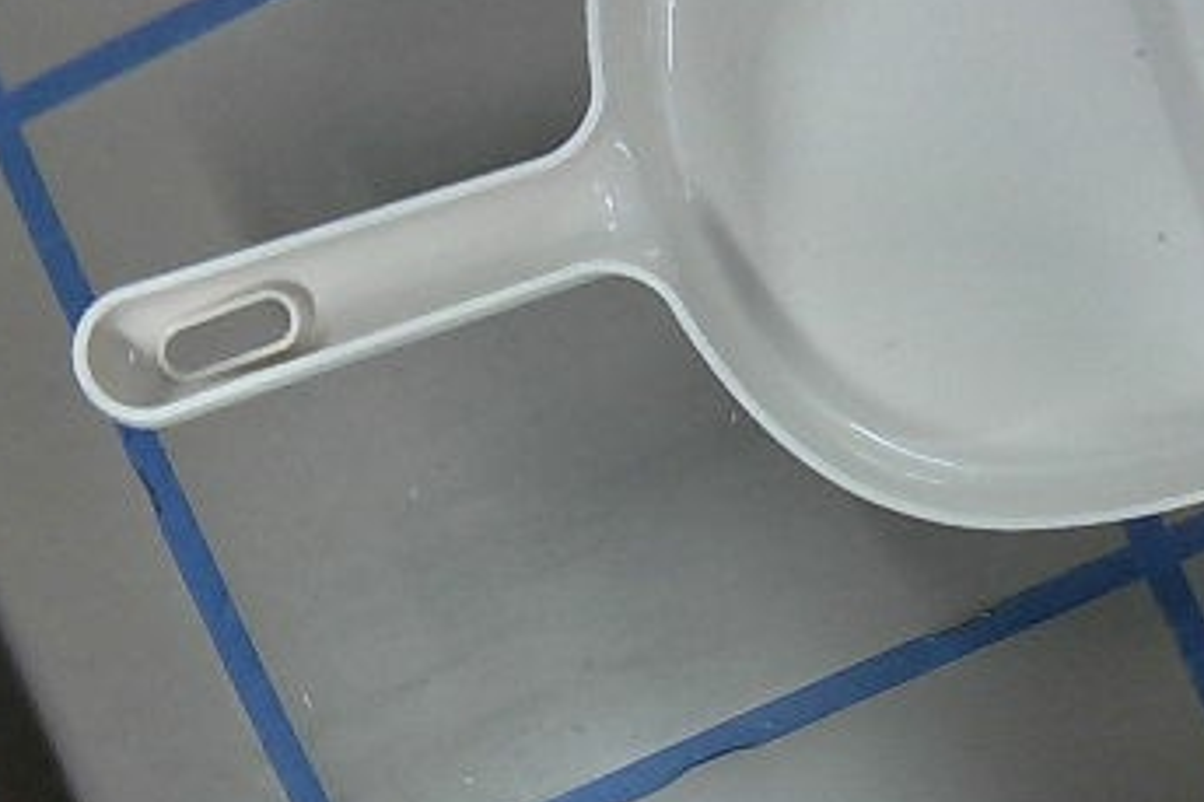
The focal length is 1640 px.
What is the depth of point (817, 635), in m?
0.442
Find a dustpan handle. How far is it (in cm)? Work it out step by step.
Pixel: (211, 334)
Edges: (78, 378), (629, 194)
Size in pixels = √((629 − 78)² + (378 − 194)²) = 581 px
True size ≈ 12.8 cm
Depth = focal length × true size ÷ size in pixels = 1640 × 12.8 ÷ 581 = 36.1 cm
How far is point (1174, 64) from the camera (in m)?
0.425
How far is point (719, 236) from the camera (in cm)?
43.2
